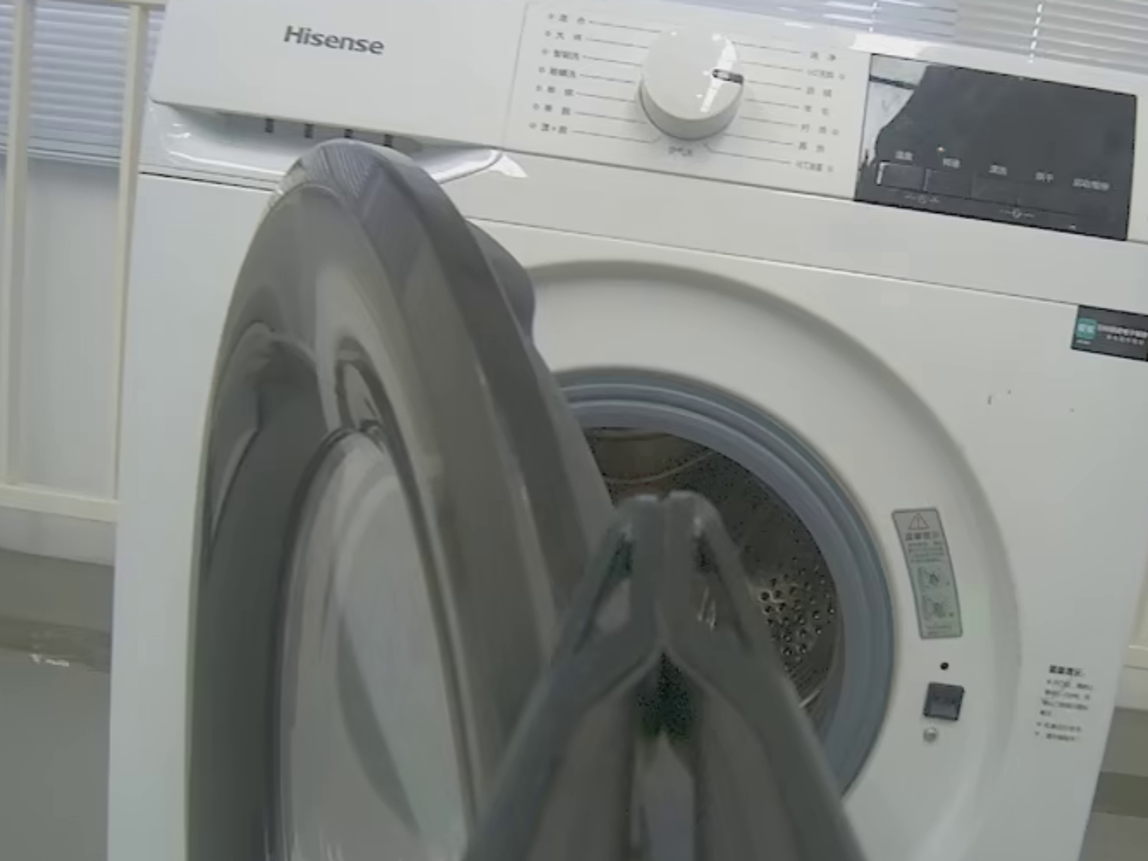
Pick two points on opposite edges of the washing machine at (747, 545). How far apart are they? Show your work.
Real size ≈ 58.2 cm
Endpoints: (121, 478), (1138, 587)
Apparent size = √((1138 − 121)² + (587 − 478)²) = 1023 px
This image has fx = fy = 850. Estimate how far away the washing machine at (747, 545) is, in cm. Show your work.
Depth = focal length × real size / apparent size = 850 × 58.2 / 1023 = 48.4 cm
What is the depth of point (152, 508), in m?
0.488
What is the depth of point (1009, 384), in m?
0.460
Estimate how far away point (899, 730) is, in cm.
50.7
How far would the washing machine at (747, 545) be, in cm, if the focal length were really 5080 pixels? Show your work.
Depth = focal length × real size / apparent size = 5080 × 58.2 / 1023 = 289.0 cm
